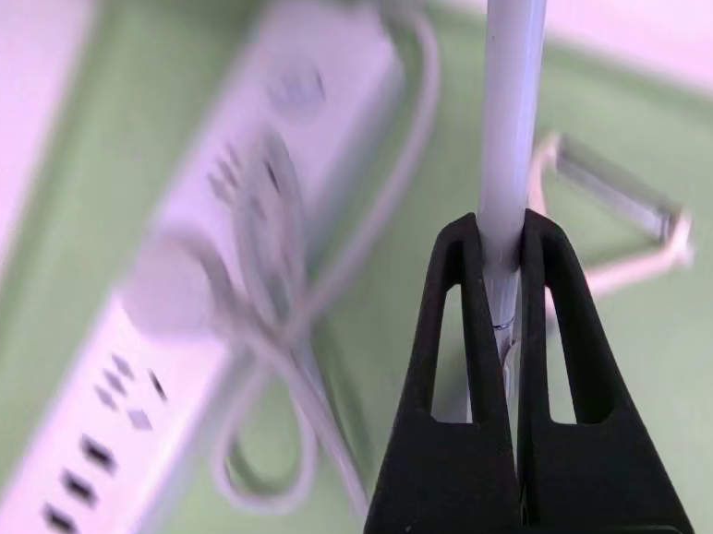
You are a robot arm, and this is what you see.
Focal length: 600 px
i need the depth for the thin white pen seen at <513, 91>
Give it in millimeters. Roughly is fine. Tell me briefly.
Depth: 89 mm.
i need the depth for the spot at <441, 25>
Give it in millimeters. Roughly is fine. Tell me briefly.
Depth: 236 mm.
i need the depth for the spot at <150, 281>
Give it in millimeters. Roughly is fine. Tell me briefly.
Depth: 208 mm.
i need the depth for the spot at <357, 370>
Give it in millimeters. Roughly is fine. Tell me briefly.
Depth: 240 mm.
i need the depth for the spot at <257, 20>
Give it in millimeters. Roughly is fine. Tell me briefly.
Depth: 250 mm.
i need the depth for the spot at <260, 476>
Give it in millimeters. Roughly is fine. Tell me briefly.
Depth: 247 mm.
